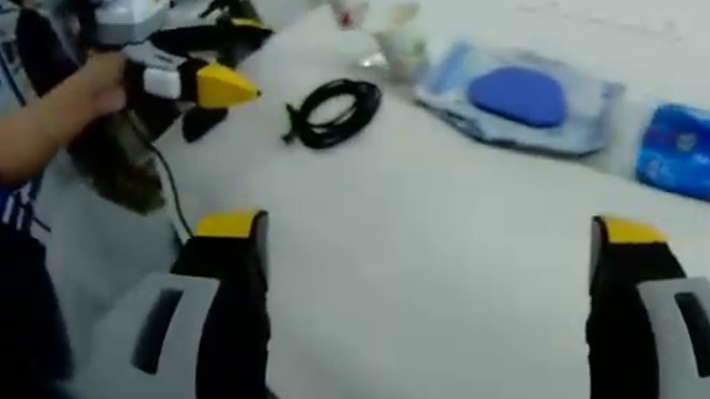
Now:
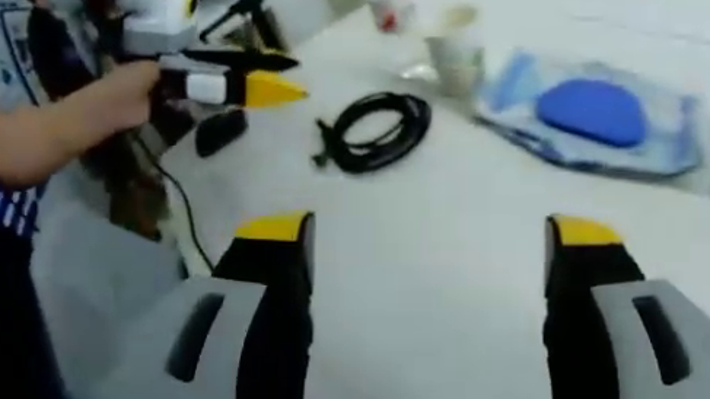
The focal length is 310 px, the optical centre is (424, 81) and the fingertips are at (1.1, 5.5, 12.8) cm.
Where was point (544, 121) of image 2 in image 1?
[473, 104]
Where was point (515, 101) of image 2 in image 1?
[451, 86]
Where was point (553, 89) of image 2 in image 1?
[485, 76]
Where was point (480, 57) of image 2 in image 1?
[422, 48]
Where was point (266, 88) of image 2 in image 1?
[217, 85]
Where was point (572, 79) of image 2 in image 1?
[504, 67]
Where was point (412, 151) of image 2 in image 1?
[364, 129]
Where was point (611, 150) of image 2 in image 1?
[529, 130]
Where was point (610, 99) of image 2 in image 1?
[535, 85]
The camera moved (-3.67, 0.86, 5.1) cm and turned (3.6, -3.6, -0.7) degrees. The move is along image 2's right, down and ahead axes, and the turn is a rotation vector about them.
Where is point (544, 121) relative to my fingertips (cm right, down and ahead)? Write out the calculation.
In image 1: (473, 104)
Lens distortion: too large to triangulate
Depth by eye ≈ 26.2 cm
Right of the camera ≈ 10.8 cm
Down from the camera ≈ 3.6 cm
From the fingertips = (right, down, depth) - fingertips = (10.8, 3.6, 26.2) - (1.1, 5.5, 12.8) = (9.7, -1.9, 13.4) cm
Between the fingers? no
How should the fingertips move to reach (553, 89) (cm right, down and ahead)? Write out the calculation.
In image 1: (485, 76)
Lens distortion: too large to triangulate
Depth by eye ≈ 28.4 cm
Right of the camera ≈ 12.6 cm
Down from the camera ≈ 0.8 cm
From the fingertips = (right, down, depth) - fingertips = (12.6, 0.8, 28.4) - (1.1, 5.5, 12.8) = (11.5, -4.7, 15.6) cm
Between the fingers? no
